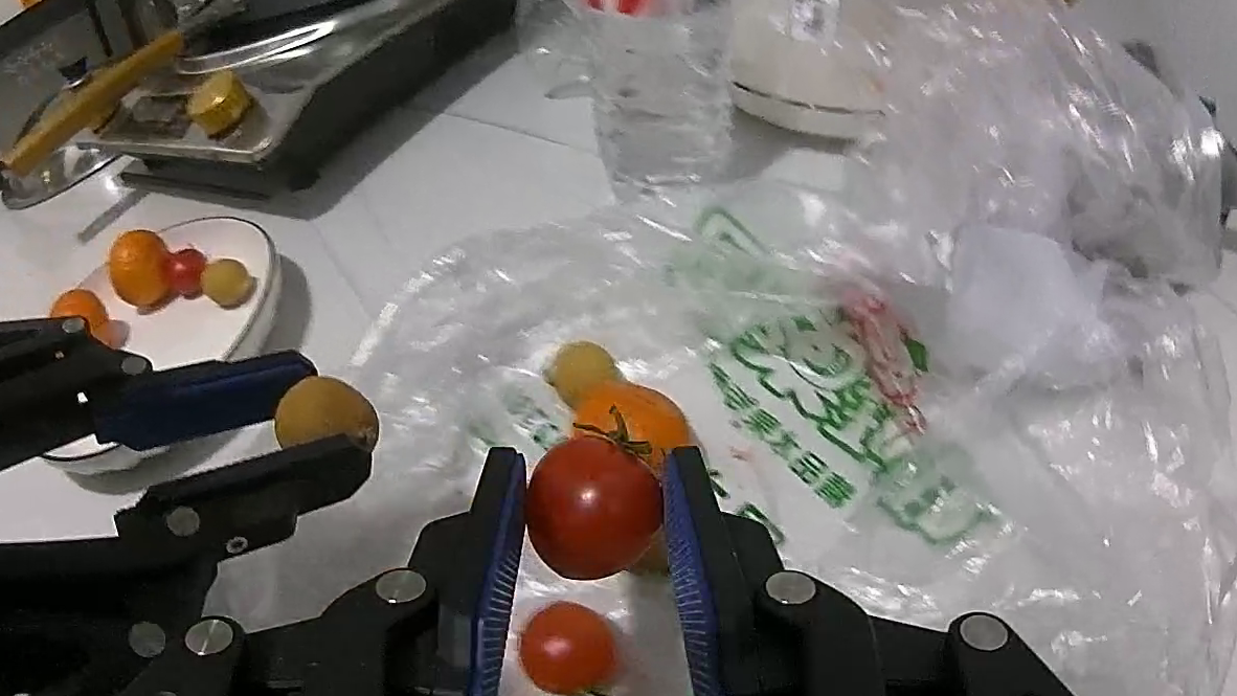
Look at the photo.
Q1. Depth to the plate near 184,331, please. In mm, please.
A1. 298 mm

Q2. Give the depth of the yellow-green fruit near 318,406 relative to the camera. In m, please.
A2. 0.143 m

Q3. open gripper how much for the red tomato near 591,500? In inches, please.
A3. 1.0 in

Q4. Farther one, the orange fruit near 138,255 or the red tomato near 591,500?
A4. the orange fruit

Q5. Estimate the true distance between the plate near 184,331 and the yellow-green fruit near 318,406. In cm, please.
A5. 21.9 cm

